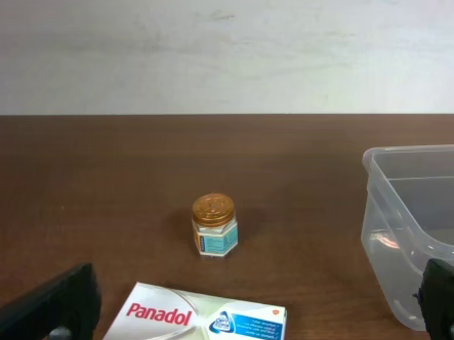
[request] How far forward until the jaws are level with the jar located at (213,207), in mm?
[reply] Approx. 189 mm.
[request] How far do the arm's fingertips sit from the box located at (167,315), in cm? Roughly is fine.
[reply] It measures 18 cm.
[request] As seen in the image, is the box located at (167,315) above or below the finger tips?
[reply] In the image, the box located at (167,315) is below the finger tips.
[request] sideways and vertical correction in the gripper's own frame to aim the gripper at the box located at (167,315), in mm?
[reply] Aligning the claw with the box located at (167,315) in the gripper frame takes 68 mm left and 132 mm down.
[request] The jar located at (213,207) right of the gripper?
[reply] no
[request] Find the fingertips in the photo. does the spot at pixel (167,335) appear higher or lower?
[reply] The spot at pixel (167,335) is lower in the photo.
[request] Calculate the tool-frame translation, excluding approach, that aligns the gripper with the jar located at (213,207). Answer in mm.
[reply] Move the gripper 46 mm left and 102 mm down.
